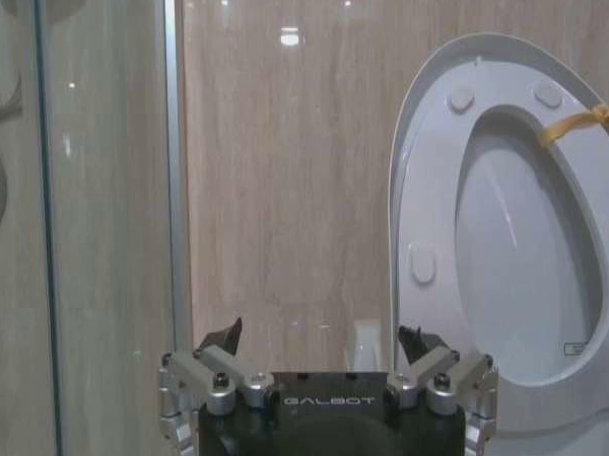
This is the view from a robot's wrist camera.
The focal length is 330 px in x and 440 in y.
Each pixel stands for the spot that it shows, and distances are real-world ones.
(1) Calculate the distance from the spot at pixel x=16, y=288 to the spot at pixel x=322, y=276.
Solution: About 27.7 in
(2) Is the separation between the spot at pixel x=115, y=251 and the camera under 60 in? Yes or no?
Solution: Yes
(3) camera to the spot at pixel x=72, y=226 distance pls
Solution: About 30.4 in
